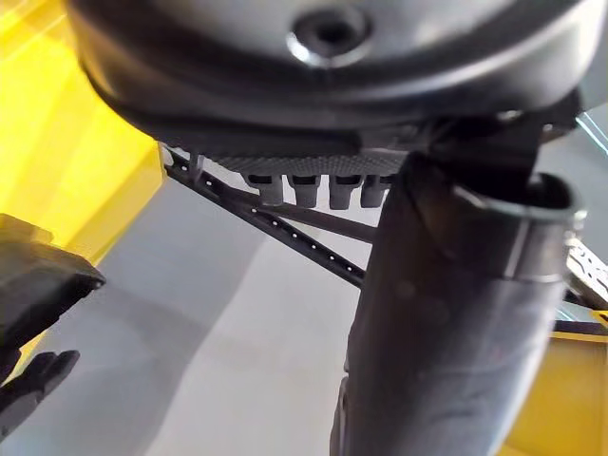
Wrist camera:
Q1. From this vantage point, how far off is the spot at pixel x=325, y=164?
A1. 7.6 cm

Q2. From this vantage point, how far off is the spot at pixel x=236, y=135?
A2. 5.3 cm

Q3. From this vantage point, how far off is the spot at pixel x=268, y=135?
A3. 5.2 cm

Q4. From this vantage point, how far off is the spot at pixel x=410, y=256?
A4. 5.2 cm

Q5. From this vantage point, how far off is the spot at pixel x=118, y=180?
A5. 39.2 cm

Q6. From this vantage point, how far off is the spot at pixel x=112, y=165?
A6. 35.2 cm

